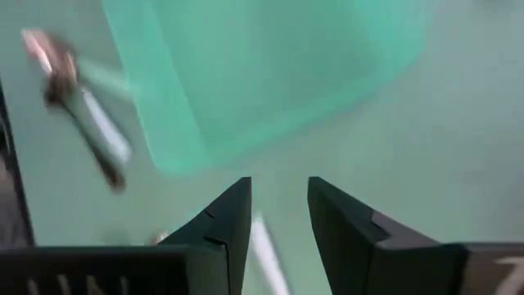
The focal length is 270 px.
**Check whether the pale handle at <266, 245> sits less than 8.2 centimetres away from the jaw tips. Answer yes or no.**
no

**Looking at this photo, what's the depth of the teal bin at <270, 74>? Reply in plain English.**
23 centimetres.

**What left/right and up/down correction puts the teal bin at <270, 74> dead ahead of the jaws? Reply in plain English.**
0 centimetres to the left and 3 centimetres up, then it's aligned.

